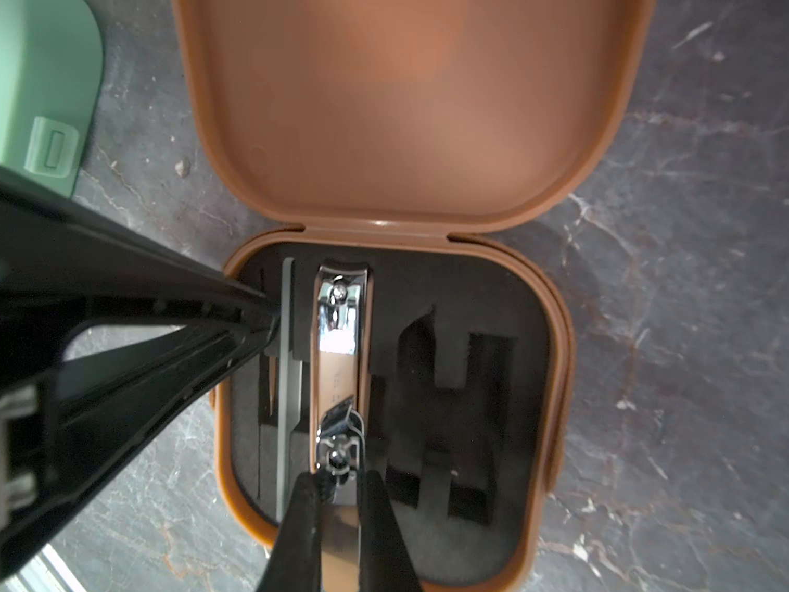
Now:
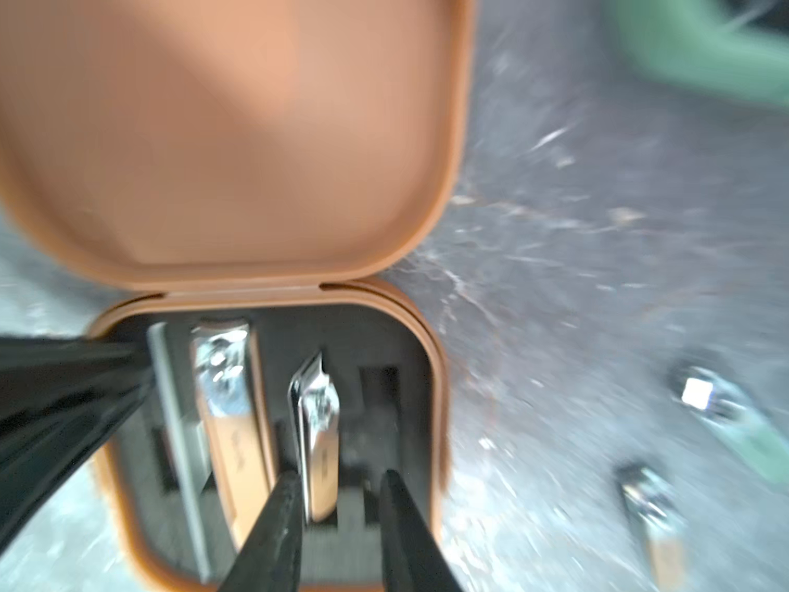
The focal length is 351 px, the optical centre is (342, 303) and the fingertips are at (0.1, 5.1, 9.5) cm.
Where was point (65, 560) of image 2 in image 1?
[179, 490]
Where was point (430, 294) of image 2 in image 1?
[550, 221]
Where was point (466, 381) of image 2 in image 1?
[595, 323]
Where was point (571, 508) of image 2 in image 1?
[759, 512]
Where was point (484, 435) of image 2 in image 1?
[623, 395]
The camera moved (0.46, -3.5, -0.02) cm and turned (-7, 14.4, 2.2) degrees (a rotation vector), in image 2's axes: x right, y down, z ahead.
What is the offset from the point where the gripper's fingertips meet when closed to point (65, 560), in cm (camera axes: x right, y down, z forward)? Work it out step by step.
Same point in image 1: (179, 490)
Lens distortion: small
With the camera's turn undone = (179, 490) rotated by (7, -14.4, -2.2) degrees = (78, 471)
Disparity in y = 471 - 560 = -89 px
Pixels from centre = 471 - 303 = 168 px
Depth = (focal length · move down - pixels from centre · move ahead) / disparity = (351 · (-3.5) - 168 · (-0.02)) / (-89) = (-1228.5 - (-3.36)) / (-89) = -1225.14 / (-89) = 13.8 cm
Right of the camera ≈ -10.9 cm
Down from the camera ≈ 9.5 cm
From the fingertips = (right, down, depth) - fingertips = (-10.9, 9.5, 13.8) - (0.1, 5.1, 9.5) = (-11.0, 4.4, 4.3) cm
If I closed now, would that point be between the fingertips? no
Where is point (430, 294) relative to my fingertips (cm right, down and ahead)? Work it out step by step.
Same point in image 1: (550, 221)
Lens distortion: small
With the camera's turn undone = (550, 221) rotated by (7, -14.4, -2.2) degrees = (446, 180)
Disparity in y = 180 - 294 = -114 px
Pixels from centre = 180 - 303 = -123 px
Depth = (focal length · move down - pixels from centre · move ahead) / disparity = (351 · (-3.5) - (-123) · (-0.02)) / (-114) = (-1228.5 - 2.46) / (-114) = -1230.96 / (-114) = 10.8 cm
Right of the camera = (x - centre x) · depth / focal length = (430 - 342) · 10.8 / 351 = 2.7 cm
Down from the camera = (y - centre y) · depth / focal length = (294 - 303) · 10.8 / 351 = -0.3 cm
From the fingertips = (right, down, depth) - fingertips = (2.7, -0.3, 10.8) - (0.1, 5.1, 9.5) = (2.6, -5.4, 1.3) cm
If I closed now, would that point be between the fingertips? no
